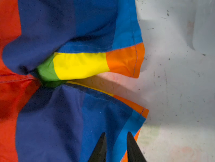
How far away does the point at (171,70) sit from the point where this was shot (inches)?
5.1 in, roughly.
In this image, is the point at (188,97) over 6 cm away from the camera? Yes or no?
Yes
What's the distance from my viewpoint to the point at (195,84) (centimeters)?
12.1 cm or so.
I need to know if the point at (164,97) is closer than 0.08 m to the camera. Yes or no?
No
